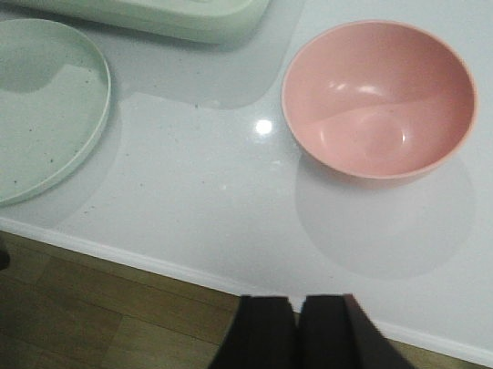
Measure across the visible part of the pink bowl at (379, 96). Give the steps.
Physical span ~ 13.2 cm
Edge pixels: (282, 99), (476, 99)
Span in the image = 476 - 282 = 194 px
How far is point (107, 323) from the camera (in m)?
1.11
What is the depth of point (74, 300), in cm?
114.2
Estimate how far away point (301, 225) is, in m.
0.34
